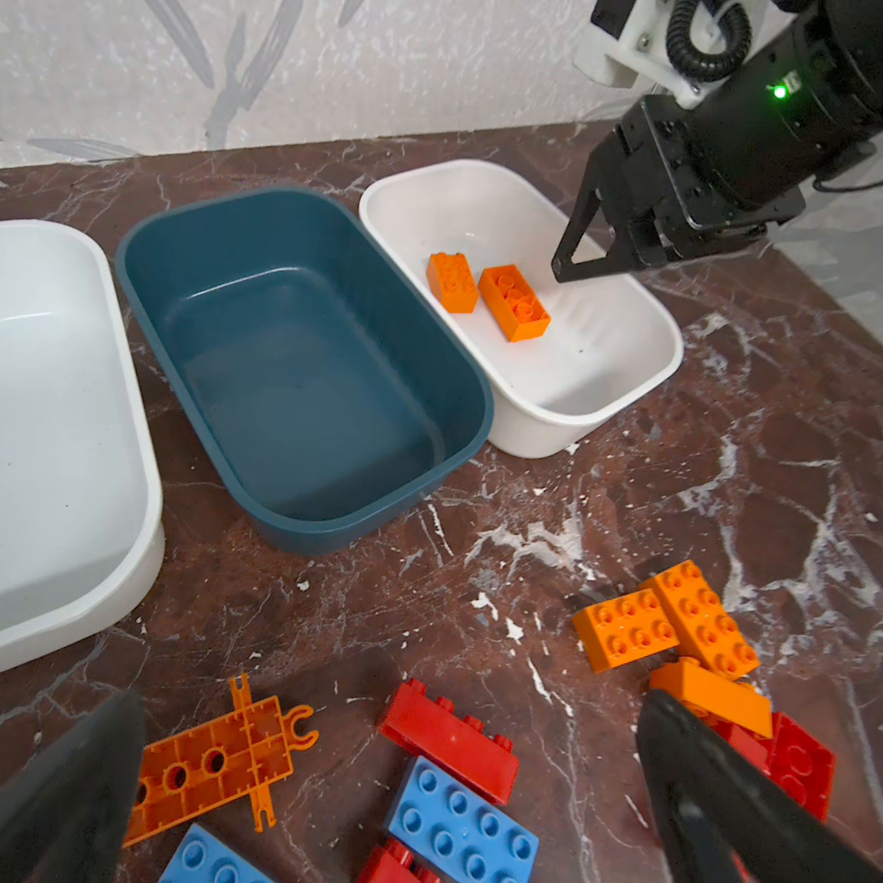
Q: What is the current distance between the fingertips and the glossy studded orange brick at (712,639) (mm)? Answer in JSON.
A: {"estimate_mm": 279}
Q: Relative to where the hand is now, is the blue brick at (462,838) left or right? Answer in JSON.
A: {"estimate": "right"}
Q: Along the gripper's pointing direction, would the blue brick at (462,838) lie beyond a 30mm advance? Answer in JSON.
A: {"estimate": true}
